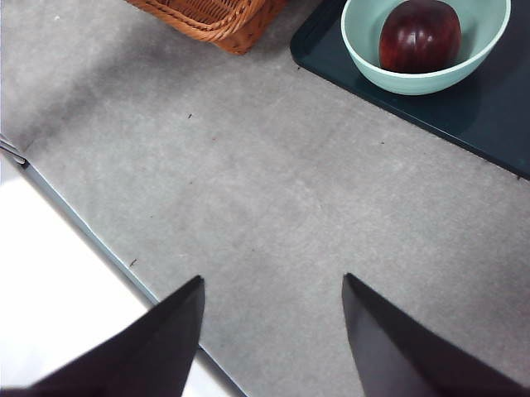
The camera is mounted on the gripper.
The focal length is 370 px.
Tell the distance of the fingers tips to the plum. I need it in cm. 23.9 cm
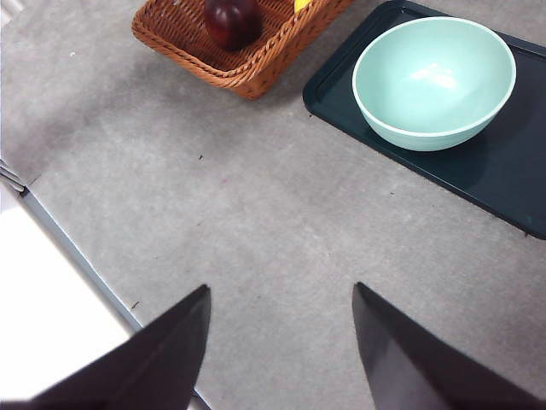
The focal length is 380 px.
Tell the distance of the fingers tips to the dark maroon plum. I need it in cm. 36.1 cm
